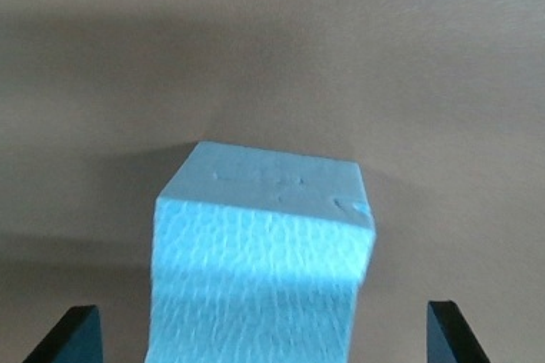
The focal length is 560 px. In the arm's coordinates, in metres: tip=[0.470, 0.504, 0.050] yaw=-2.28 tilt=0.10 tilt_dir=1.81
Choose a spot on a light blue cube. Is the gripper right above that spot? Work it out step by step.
Light blue cube: at (262, 267)
Going straight down, the gripper lands at: (264, 313)
Offset right in the picture ≈ 0.001 m
Offset up in the picture ≈ 0.021 m
Picture right, in the arm's axes = (cos(yaw), sin(yaw)) = (cos(-2.28), sin(-2.28)) = (-0.651, -0.759)
Picture up, in the arm's axes = (-sin(yaw), cos(yaw)) = (0.759, -0.651)
Move = offset right × picture right + offset up × picture up = 0.001 × (-0.651, -0.759) + 0.021 × (0.759, -0.651) = (0.015, -0.014) m
Goal = tip + move = (0.470, 0.504) + (0.015, -0.014) = (0.485, 0.490) m
Distance to move = √(0.015² + (-0.014)²) = 0.021 m
Lined up (within 0.02 m)? 0.021 ≥ 0.02, so no
